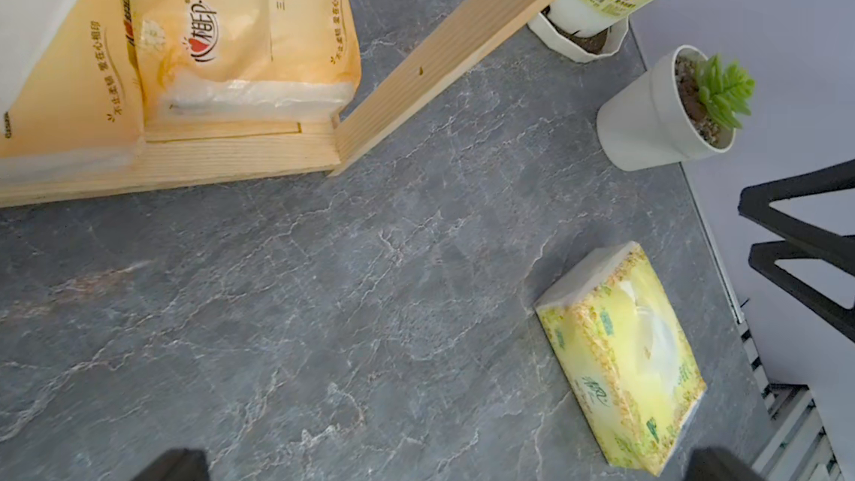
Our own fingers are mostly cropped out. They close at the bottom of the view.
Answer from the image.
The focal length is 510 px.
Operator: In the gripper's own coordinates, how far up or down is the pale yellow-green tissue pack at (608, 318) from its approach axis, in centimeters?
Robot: 13.9 down
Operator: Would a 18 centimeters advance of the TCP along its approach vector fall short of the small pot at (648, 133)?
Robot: yes
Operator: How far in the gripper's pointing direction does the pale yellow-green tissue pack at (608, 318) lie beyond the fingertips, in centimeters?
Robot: 20.6
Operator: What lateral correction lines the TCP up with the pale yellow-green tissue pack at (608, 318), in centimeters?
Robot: 11.6 right
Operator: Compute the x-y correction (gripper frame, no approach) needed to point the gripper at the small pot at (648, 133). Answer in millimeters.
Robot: 179 right, 66 down
